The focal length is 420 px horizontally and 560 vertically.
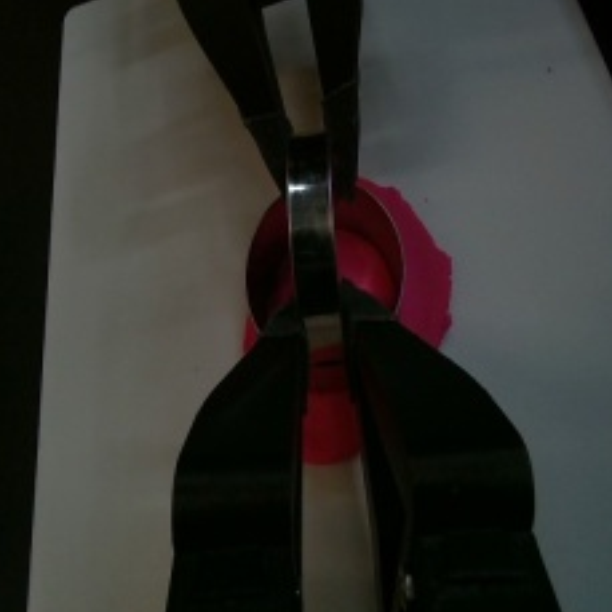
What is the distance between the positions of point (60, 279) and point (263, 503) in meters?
0.173

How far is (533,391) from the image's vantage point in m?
0.161

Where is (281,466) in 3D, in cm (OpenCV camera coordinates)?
(-0.4, 2.1, 7.4)

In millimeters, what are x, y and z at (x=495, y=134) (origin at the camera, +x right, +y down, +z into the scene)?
(82, -55, 179)

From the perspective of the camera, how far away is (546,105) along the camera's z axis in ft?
0.587

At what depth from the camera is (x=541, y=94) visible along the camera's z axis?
0.591 ft

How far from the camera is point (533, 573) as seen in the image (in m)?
0.068

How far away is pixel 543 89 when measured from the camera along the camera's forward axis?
0.180 m

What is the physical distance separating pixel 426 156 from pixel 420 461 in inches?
5.19

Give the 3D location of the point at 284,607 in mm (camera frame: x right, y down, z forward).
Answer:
(-3, 35, 66)

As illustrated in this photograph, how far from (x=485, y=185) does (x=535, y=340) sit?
0.052 m

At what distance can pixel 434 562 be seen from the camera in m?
0.069

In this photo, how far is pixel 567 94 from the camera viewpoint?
17.8 cm

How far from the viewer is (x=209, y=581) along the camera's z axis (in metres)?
0.068

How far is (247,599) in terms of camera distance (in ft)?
0.216
